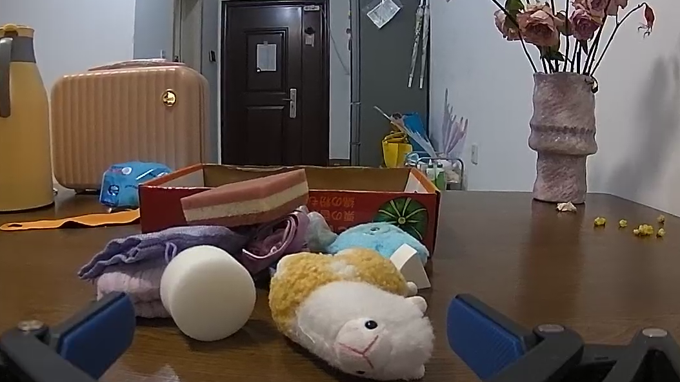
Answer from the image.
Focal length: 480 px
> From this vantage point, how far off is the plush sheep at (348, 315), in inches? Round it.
Roughly 10 in from the viewpoint.
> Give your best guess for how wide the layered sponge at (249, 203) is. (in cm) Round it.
Maybe 4 cm.
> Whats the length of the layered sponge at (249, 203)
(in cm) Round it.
About 12 cm, I think.
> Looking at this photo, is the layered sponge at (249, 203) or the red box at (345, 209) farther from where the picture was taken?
That would be the red box.
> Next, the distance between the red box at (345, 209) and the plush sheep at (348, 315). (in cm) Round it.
Roughly 24 cm.
